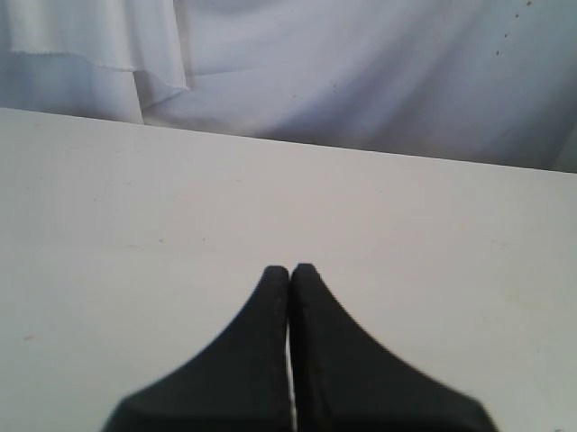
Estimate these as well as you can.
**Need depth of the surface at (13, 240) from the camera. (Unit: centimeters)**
43.6 centimeters

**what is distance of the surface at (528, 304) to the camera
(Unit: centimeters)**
41.0 centimeters

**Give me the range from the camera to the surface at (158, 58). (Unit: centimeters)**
80.5 centimeters

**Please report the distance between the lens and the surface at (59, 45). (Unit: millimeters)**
766 millimeters

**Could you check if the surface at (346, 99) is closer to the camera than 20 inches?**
nope

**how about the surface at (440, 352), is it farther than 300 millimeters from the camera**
yep

